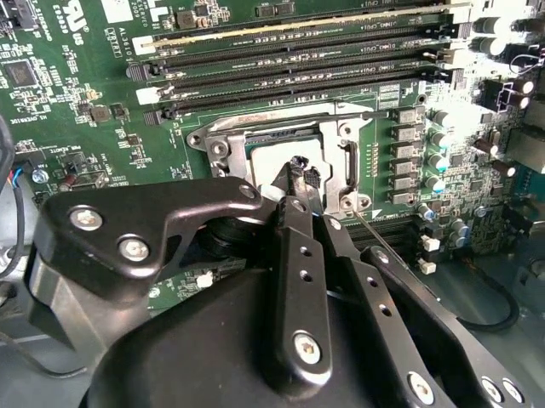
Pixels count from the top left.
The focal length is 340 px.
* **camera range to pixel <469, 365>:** 8.0 centimeters
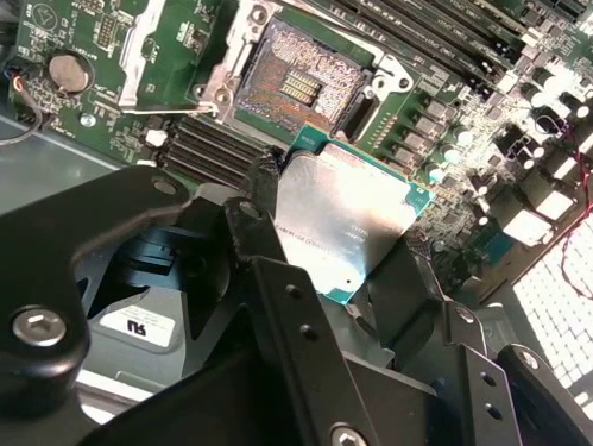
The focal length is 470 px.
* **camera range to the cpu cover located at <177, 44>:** 24.7 centimeters
